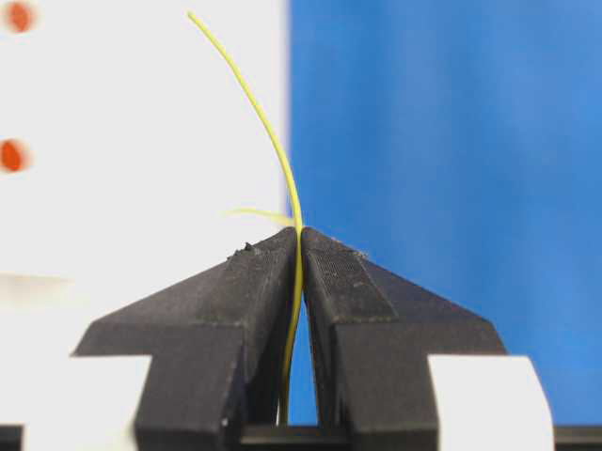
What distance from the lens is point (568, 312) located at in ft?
0.960

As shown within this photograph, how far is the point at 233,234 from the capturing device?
0.883 ft

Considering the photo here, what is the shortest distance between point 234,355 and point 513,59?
282mm

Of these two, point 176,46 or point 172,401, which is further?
point 176,46

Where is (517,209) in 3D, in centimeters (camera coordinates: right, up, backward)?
(11.2, 0.6, -29.5)

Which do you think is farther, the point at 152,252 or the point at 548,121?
the point at 548,121

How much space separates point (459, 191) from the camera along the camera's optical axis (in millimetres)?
292

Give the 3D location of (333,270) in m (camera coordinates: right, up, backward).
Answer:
(0.008, -0.009, -0.111)

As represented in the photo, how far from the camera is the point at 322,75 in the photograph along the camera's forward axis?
0.952 ft

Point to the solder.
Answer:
(274, 141)

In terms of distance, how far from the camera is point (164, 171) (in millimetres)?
269

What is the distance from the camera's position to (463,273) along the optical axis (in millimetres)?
286

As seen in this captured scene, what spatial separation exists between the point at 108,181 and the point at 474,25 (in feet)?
0.647

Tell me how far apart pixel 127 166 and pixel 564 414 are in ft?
0.776

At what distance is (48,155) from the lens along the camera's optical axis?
243 millimetres

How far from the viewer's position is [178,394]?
0.213 ft

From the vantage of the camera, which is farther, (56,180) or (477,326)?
(56,180)

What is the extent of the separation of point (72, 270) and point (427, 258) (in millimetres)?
161
